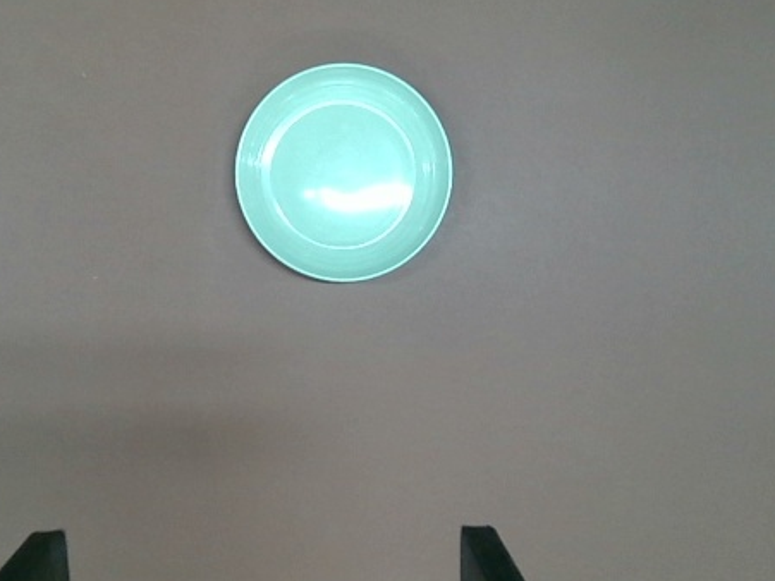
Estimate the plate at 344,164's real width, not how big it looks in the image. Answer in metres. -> 0.197
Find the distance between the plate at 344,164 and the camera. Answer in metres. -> 0.624
